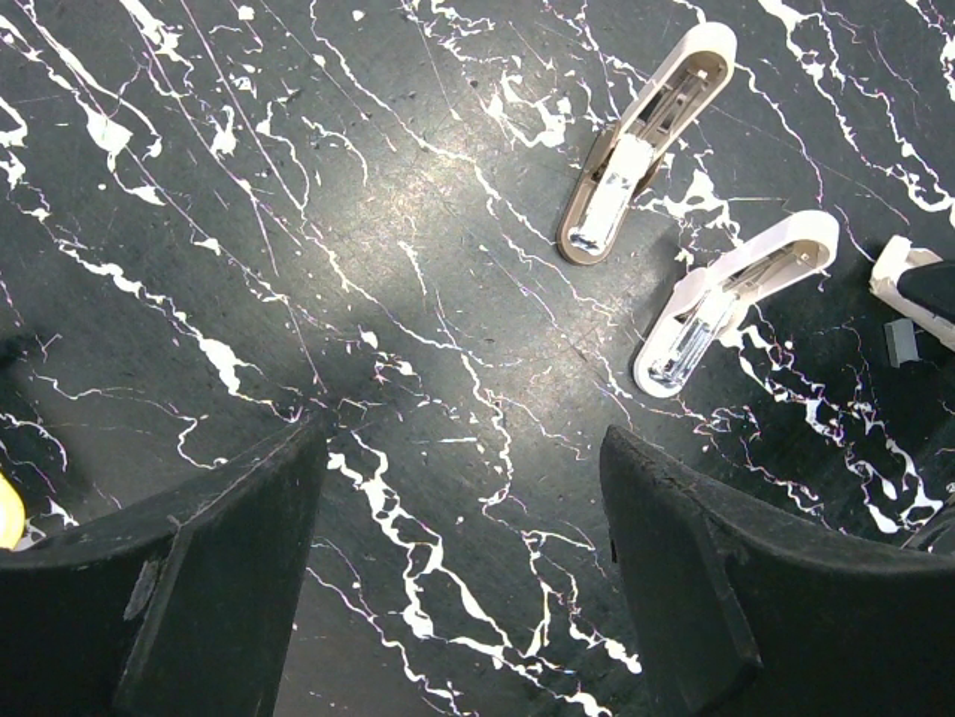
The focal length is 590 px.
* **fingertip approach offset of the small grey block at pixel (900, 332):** 13.9cm.
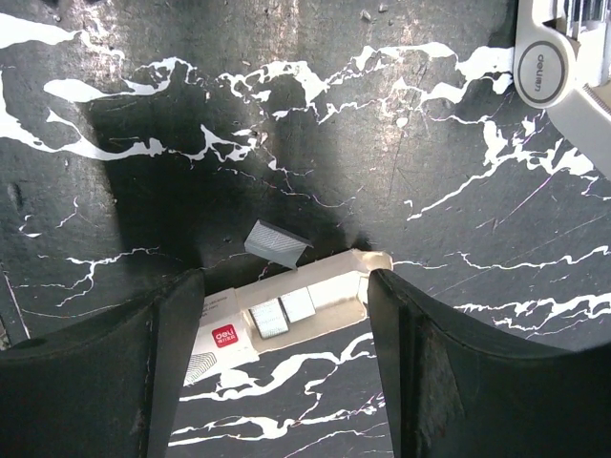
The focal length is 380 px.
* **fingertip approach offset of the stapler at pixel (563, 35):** 4.3cm.
